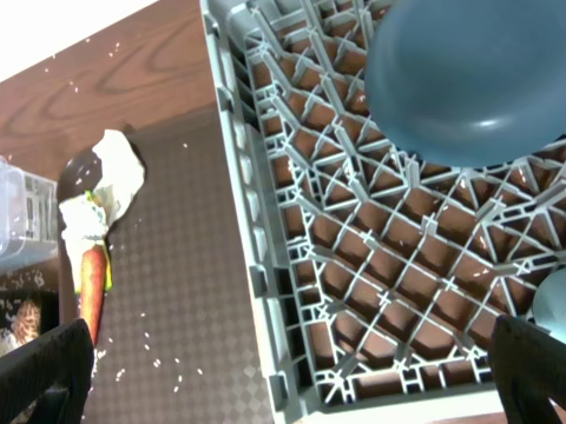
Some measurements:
The surface at column 250, row 346 appears at a camera distance of 0.435m.
Between the surface at column 132, row 357 and the surface at column 564, row 209, the object deeper in the scene is the surface at column 132, row 357.
Of the surface at column 357, row 159 and the surface at column 81, row 237, the one nearer the lens is the surface at column 357, row 159.
Of the surface at column 553, row 330 and the surface at column 313, row 93, the one sitting further away is the surface at column 313, row 93.
Going straight from the surface at column 132, row 357 to the surface at column 313, row 93 covers 0.393m.
